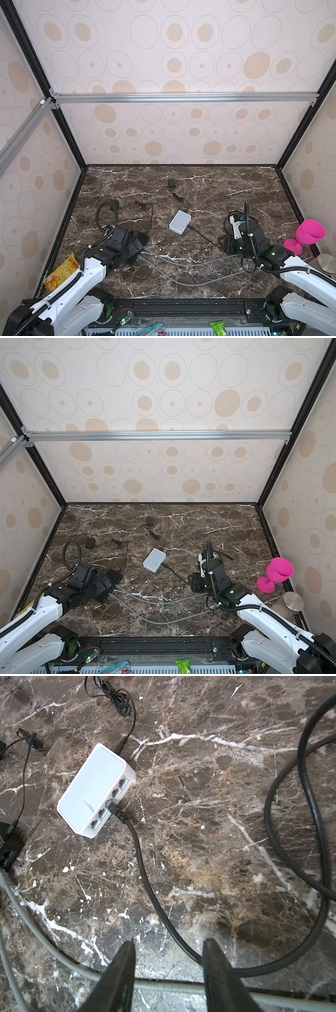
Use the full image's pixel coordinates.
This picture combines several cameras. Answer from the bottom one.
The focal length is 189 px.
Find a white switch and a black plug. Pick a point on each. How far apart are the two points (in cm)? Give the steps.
White switch: at (95, 789), depth ≈ 23.6 cm
Black plug: at (114, 809), depth ≈ 22.6 cm
Offset across the image ≈ 3.7 cm
Depth offset = 23.6 - 22.6 = 1.0 cm
Total distance = √(offset across the image² + depth offset²) = √(3.7² + 1.0²) = 3.8 cm
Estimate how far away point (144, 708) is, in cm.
26.6
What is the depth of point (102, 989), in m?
0.06
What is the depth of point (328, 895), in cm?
13.5
